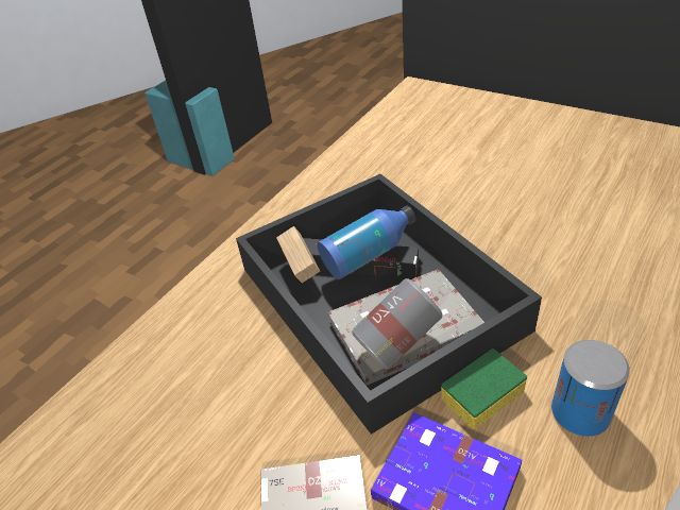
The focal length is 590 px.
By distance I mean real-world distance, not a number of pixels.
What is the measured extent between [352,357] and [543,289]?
13.11 inches

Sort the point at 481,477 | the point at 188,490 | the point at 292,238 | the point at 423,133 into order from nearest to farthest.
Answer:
the point at 481,477 < the point at 188,490 < the point at 292,238 < the point at 423,133

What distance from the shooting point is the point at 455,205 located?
112.9 cm

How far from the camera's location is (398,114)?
140.9 cm

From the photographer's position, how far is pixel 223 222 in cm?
220.5

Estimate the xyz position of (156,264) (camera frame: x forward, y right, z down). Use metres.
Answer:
(2.064, -0.644, 0.032)

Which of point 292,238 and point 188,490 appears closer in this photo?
point 188,490

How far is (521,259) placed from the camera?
100.3 cm

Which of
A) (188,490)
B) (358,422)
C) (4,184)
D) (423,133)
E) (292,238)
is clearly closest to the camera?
(188,490)

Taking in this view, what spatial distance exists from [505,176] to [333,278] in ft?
1.427

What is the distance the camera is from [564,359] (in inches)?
28.16

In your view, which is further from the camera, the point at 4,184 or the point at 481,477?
the point at 4,184

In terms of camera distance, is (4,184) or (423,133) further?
(4,184)

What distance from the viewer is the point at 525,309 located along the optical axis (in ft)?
2.721

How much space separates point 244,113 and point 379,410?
2.019m

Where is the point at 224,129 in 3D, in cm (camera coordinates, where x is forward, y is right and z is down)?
(241.5, -47.4, -51.8)

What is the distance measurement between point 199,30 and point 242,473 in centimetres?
186.0

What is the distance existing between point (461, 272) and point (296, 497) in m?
0.453

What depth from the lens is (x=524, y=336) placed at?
2.869ft

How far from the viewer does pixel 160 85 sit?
2372 mm

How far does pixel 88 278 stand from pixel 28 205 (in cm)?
62.3

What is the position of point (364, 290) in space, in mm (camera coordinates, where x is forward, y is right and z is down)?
(978, 42, 59)

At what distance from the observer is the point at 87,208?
92.72 inches
